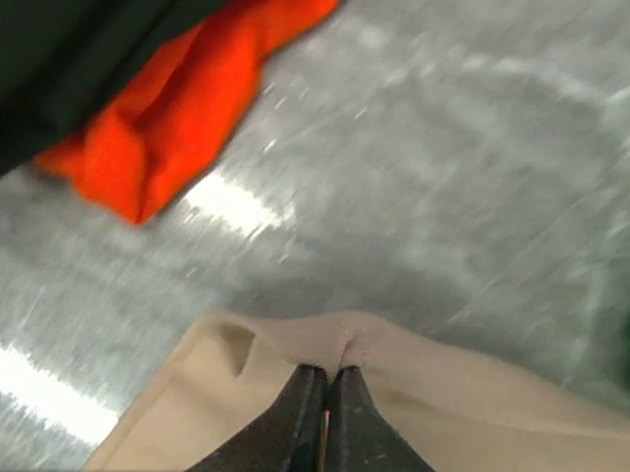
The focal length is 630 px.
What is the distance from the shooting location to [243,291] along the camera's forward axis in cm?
20.3

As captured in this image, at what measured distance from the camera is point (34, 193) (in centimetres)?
20.0

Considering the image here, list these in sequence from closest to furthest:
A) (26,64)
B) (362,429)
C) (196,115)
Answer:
1. (362,429)
2. (26,64)
3. (196,115)

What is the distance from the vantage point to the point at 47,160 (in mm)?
178

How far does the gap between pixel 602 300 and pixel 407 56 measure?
0.350ft

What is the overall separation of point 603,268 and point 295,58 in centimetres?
12.6

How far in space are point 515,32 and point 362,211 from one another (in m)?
0.079

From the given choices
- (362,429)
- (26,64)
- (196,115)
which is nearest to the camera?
(362,429)

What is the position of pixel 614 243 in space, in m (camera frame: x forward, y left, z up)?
(0.211, -0.105, -0.002)

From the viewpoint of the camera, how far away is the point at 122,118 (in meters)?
0.173

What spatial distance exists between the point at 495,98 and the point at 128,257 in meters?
0.131

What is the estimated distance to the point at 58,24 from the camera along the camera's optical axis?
142 millimetres

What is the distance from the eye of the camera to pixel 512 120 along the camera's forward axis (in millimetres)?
211

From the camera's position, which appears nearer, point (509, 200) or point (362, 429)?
point (362, 429)

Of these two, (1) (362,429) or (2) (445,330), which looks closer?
(1) (362,429)

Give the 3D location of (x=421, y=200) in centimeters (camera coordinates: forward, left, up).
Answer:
(20.8, -3.6, 1.2)

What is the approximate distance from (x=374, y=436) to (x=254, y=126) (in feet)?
0.436

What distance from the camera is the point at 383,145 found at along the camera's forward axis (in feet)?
0.681

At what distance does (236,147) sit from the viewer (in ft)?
0.671

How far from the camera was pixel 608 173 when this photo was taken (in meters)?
0.212

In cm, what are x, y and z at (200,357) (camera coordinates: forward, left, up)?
(19.9, 3.7, -3.9)

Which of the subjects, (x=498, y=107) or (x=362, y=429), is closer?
(x=362, y=429)

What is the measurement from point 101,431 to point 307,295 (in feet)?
0.258
